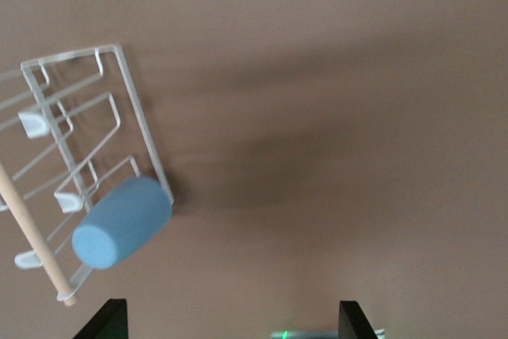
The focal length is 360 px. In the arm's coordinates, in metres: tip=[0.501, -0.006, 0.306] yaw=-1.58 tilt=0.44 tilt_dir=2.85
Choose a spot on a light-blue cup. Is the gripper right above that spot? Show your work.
Light-blue cup: pixel (123, 221)
Spot straight below the gripper: (280, 99)
Error right in the image ≈ -0.162 m
Error up in the image ≈ -0.101 m
Image right, in the arm's axes = (cos(yaw), sin(yaw)) = (cos(-1.58), sin(-1.58)) = (-0.009, -1.000)
Image up, in the arm's axes = (-sin(yaw), cos(yaw)) = (1.000, -0.009)
Move = error right × image right + error up × image up = -0.162 × (-0.009, -1.000) + (-0.101) × (1.000, -0.009) = (-0.100, 0.163) m
Target = tip + move = (0.501, -0.006) + (-0.100, 0.163) = (0.401, 0.157) m
Length of the move = √((-0.100)² + 0.163²) = 0.191 m
Lined up (within 0.02 m)? 0.191 ≥ 0.02, so no
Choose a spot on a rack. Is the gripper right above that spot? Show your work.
Rack: pixel (141, 115)
Spot straight below the gripper: (280, 99)
Error right in the image ≈ -0.177 m
Error up in the image ≈ -0.024 m
Image right, in the arm's axes = (cos(yaw), sin(yaw)) = (cos(-1.58), sin(-1.58)) = (-0.009, -1.000)
Image up, in the arm's axes = (-sin(yaw), cos(yaw)) = (1.000, -0.009)
Move = error right × image right + error up × image up = -0.177 × (-0.009, -1.000) + (-0.024) × (1.000, -0.009) = (-0.022, 0.177) m
Target = tip + move = (0.501, -0.006) + (-0.022, 0.177) = (0.479, 0.171) m
Length of the move = √((-0.022)² + 0.177²) = 0.178 m
Lined up (within 0.02 m)? 0.178 ≥ 0.02, so no
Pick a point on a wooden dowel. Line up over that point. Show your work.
Wooden dowel: pixel (10, 196)
Spot straight below the gripper: (280, 99)
Error right in the image ≈ -0.236 m
Error up in the image ≈ -0.040 m
Image right, in the arm's axes = (cos(yaw), sin(yaw)) = (cos(-1.58), sin(-1.58)) = (-0.009, -1.000)
Image up, in the arm's axes = (-sin(yaw), cos(yaw)) = (1.000, -0.009)
Move = error right × image right + error up × image up = -0.236 × (-0.009, -1.000) + (-0.040) × (1.000, -0.009) = (-0.038, 0.236) m
Target = tip + move = (0.501, -0.006) + (-0.038, 0.236) = (0.463, 0.230) m
Length of the move = √((-0.038)² + 0.236²) = 0.239 m
Lined up already (within 0.02 m)? 0.239 ≥ 0.02, so no
